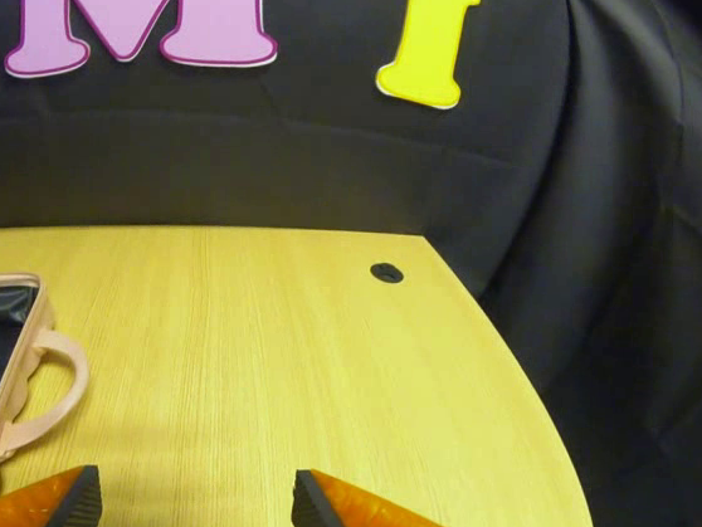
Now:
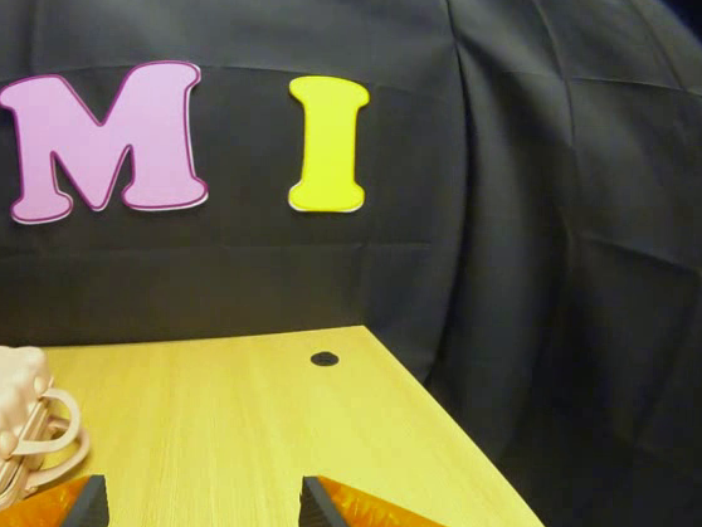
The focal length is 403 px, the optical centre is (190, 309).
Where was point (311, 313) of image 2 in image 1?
[374, 214]
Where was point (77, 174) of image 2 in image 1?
[100, 17]
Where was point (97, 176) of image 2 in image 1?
[128, 21]
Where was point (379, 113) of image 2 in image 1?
[488, 18]
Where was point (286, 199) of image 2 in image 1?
[372, 78]
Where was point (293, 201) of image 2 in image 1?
[380, 82]
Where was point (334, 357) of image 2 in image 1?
[397, 272]
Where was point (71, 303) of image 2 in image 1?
[79, 178]
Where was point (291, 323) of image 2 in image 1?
[348, 222]
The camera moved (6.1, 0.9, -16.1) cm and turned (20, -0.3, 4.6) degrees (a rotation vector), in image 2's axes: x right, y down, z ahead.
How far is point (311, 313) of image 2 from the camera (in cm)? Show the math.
In image 1: (374, 214)
Lens distortion: too large to triangulate
Estimated depth ≈ 84.8 cm
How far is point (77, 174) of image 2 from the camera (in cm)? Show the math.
In image 1: (100, 17)
Lens distortion: too large to triangulate
Estimated depth ≈ 66.0 cm
